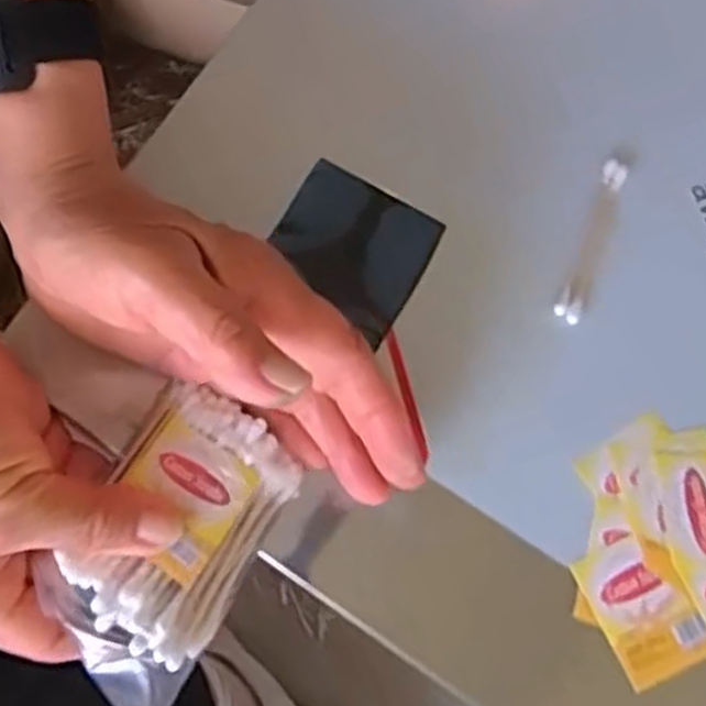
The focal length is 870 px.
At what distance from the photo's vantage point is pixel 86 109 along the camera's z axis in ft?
0.90

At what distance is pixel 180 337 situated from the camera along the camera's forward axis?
0.25 meters

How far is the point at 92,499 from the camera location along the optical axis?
284 millimetres

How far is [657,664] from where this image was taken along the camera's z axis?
0.34 m

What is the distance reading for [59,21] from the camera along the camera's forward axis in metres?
0.26

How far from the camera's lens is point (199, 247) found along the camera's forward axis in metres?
0.26

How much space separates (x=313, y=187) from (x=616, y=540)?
0.561 feet

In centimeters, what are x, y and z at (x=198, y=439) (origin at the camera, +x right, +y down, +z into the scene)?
(-5.6, 3.0, 31.4)

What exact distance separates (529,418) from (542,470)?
20 mm

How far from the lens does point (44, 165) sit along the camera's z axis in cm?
26.2

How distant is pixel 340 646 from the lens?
0.76 meters

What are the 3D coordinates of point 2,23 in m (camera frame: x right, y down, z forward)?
(-0.113, -0.105, 0.253)

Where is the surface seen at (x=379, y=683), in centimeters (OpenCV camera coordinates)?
(1.3, 25.0, 74.6)

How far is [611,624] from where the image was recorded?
34.3cm
